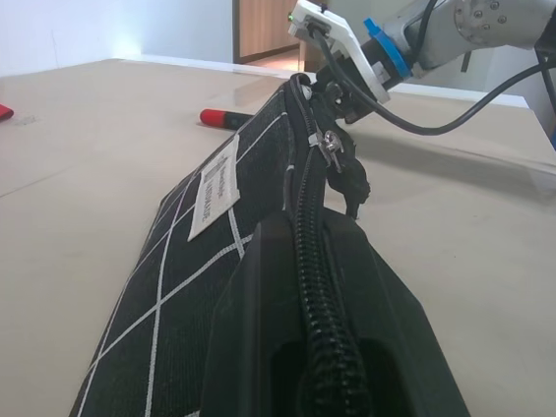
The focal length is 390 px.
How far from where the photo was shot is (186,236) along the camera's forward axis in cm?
17.2

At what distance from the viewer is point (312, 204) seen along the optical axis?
86mm

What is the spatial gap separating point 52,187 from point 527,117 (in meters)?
0.55

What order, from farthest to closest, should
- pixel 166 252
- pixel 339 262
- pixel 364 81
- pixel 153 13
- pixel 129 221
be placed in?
pixel 153 13 > pixel 364 81 > pixel 129 221 > pixel 166 252 > pixel 339 262

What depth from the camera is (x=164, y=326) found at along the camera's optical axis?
13.6cm

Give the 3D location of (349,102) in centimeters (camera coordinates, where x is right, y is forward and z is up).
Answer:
(5.9, 32.0, 8.8)

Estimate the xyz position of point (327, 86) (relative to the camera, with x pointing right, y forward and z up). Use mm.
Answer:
(40, 314, 100)

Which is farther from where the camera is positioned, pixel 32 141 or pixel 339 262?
pixel 32 141

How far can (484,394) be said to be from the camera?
15.0 cm

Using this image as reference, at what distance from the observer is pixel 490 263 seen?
224 millimetres

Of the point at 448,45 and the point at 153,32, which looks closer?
the point at 448,45

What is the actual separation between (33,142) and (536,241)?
1.459 ft

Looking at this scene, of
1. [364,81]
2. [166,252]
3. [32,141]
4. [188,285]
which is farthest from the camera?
[32,141]

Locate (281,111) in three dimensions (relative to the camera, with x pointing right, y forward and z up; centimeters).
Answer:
(0.2, 17.3, 4.3)

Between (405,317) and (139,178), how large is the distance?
28.7 cm

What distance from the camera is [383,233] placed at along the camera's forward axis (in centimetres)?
24.8

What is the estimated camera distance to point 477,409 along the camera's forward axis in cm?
14.4

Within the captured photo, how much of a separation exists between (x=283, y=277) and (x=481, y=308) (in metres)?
0.16

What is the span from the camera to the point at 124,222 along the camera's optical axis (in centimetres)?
25.7

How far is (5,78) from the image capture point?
65.6 cm

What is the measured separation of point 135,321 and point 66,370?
0.122 ft

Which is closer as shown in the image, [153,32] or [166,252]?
[166,252]

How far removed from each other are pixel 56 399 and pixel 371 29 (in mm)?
323
